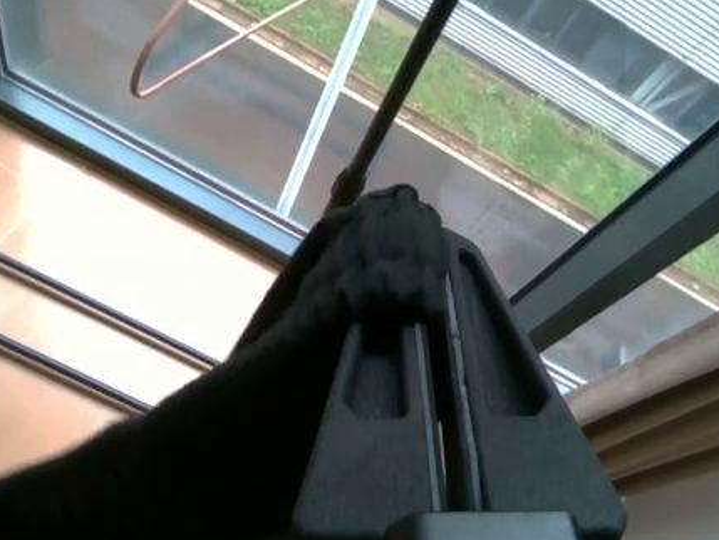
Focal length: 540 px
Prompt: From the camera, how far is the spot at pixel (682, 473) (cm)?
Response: around 123.7 cm

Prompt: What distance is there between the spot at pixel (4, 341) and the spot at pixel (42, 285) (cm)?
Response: around 15.1 cm

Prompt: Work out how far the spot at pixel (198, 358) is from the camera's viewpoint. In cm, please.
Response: around 128.2 cm

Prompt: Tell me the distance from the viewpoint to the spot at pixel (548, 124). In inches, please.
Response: around 40.3 in

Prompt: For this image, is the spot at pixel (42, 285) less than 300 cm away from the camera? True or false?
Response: true

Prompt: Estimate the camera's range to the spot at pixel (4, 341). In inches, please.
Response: around 45.1 in

